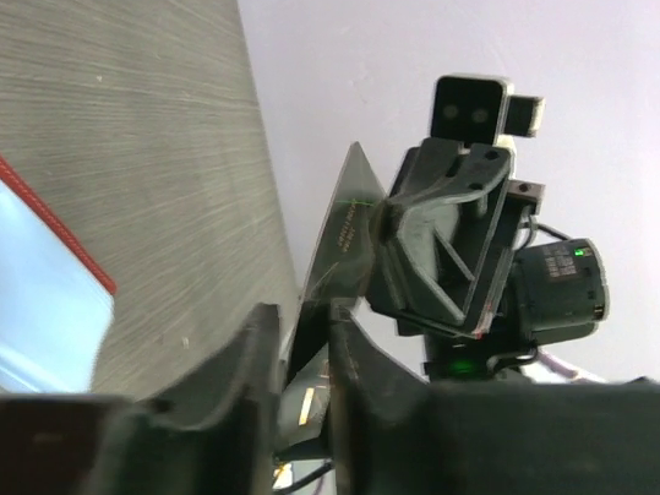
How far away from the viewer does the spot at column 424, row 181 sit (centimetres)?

24.2 cm.

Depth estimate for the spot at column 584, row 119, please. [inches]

24.2 in.

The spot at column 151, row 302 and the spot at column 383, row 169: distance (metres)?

0.429 m.

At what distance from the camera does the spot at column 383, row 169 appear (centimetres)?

67.5 cm.

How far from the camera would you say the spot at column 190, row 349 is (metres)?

0.364 m.

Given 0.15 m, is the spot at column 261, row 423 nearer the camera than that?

Yes.

